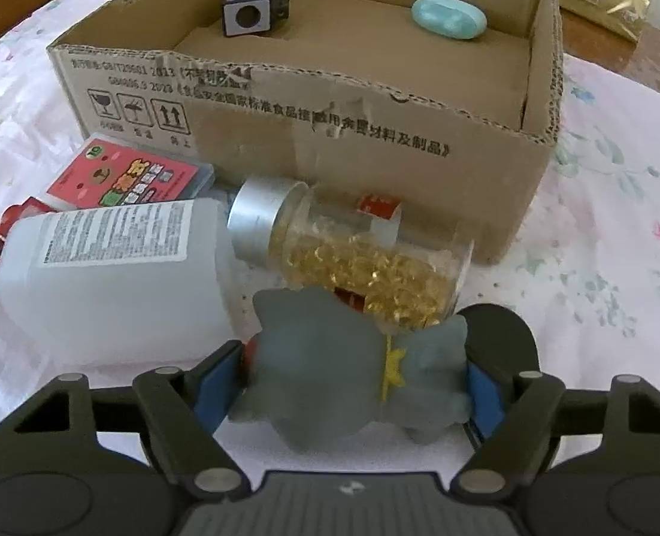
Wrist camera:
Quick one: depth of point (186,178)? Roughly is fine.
0.20 m or so.
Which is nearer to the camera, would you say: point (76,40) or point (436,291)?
point (436,291)
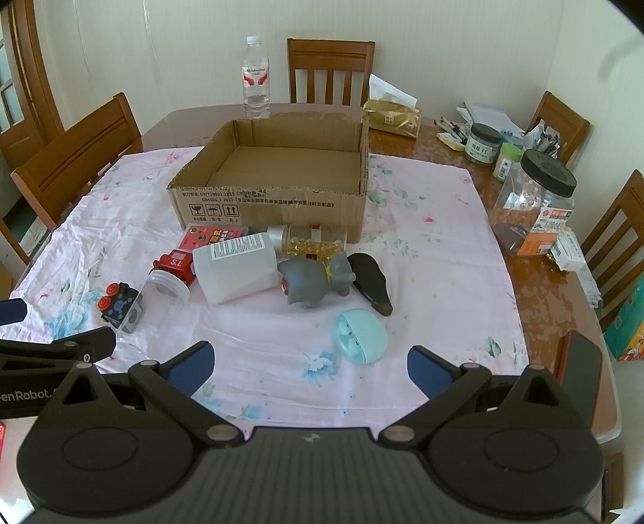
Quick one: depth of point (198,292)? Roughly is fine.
0.34 m or so.
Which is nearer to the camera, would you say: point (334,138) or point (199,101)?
point (334,138)
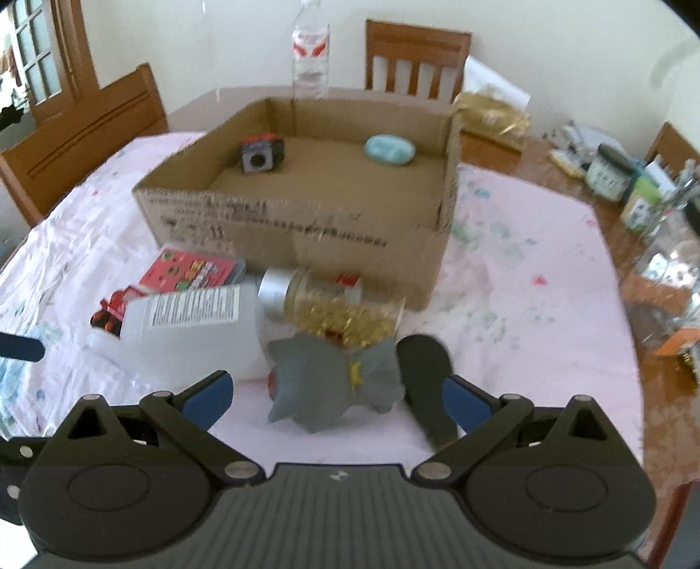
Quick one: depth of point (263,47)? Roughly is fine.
1.05 m or so.
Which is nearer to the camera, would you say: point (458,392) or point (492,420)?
point (492,420)
